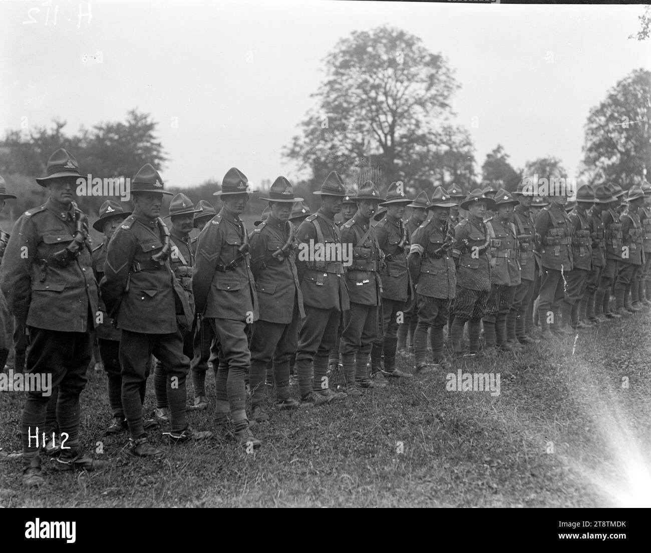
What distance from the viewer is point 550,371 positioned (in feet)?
26.5

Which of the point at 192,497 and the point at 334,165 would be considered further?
the point at 334,165

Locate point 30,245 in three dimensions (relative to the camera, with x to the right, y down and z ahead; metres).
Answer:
(-2.64, -0.28, 5.34)

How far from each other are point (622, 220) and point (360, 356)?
287 inches

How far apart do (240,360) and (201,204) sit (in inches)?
139

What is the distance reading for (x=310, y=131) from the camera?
17266 millimetres

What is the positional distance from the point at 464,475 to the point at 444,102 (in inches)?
595

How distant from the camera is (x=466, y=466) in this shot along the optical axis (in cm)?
541

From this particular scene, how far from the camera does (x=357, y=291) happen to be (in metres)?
7.80

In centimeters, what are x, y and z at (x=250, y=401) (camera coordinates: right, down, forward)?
(-87, 145, 693)

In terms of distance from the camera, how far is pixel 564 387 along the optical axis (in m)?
7.42

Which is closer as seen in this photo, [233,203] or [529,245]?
[233,203]

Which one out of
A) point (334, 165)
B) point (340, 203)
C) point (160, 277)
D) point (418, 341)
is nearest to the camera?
point (160, 277)

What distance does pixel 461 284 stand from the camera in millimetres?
9469

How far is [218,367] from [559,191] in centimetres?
719

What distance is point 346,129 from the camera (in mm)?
17844

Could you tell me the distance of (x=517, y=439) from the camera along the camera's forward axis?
19.4 feet

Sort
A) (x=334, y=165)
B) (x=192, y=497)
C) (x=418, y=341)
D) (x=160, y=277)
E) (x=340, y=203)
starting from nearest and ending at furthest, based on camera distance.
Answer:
(x=192, y=497) < (x=160, y=277) < (x=340, y=203) < (x=418, y=341) < (x=334, y=165)

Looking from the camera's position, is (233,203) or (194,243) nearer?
(233,203)

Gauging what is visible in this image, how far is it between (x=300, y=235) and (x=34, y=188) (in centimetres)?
978

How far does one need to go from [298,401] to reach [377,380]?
1.35 meters

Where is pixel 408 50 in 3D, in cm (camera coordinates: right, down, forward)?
(250, -682, 1798)

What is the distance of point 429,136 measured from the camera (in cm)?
1866
